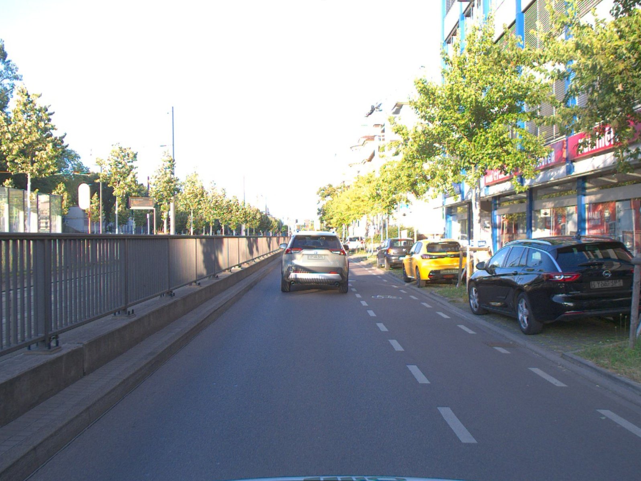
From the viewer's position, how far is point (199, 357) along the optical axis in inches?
323

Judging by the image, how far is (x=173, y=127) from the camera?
44.7m

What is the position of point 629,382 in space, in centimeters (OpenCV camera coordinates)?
(329, 144, 687)

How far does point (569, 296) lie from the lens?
9.64 m

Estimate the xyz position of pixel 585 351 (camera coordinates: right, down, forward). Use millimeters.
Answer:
(3448, 1383, 8440)

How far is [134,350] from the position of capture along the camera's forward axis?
25.2ft

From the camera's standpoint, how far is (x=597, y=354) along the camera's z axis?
8.15 metres

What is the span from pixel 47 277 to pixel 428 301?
1170 cm

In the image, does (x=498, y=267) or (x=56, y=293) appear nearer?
(x=56, y=293)

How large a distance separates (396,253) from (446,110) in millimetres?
14395

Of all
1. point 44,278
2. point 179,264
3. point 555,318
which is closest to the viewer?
point 44,278

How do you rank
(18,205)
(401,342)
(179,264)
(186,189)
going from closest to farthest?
1. (401,342)
2. (179,264)
3. (18,205)
4. (186,189)

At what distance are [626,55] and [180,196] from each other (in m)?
45.7

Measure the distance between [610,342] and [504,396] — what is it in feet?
11.0

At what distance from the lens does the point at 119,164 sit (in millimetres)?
30789

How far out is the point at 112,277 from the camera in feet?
24.9

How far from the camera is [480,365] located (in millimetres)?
7994

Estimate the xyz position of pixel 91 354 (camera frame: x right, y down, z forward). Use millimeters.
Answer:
(-2200, 1038, 6220)

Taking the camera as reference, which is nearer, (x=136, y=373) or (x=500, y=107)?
(x=136, y=373)

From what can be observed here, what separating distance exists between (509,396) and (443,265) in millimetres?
13666

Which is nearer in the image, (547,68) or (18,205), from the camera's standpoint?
(547,68)

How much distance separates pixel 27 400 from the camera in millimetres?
4864

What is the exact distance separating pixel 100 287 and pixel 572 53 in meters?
5.69
